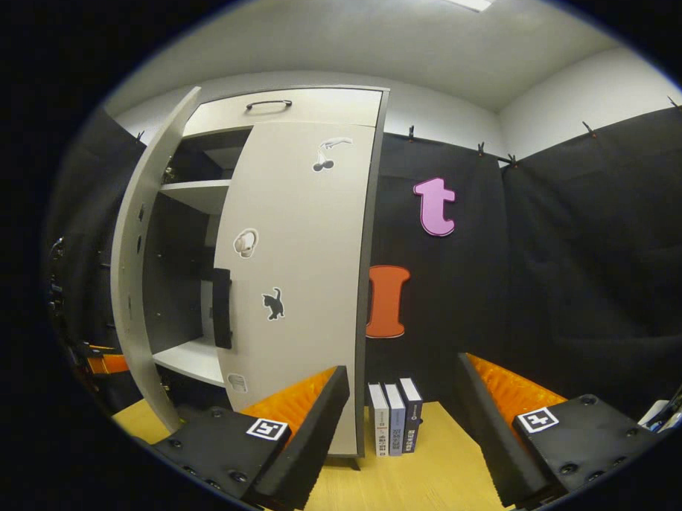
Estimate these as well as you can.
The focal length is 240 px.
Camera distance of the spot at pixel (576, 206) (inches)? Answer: 22.9 in.
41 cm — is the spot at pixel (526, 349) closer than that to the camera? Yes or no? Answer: No.
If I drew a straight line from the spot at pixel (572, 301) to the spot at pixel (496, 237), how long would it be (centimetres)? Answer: 47.5 cm.
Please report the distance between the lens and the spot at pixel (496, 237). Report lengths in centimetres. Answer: 88.6 cm.
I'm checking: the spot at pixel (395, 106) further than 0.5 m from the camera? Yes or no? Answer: Yes.
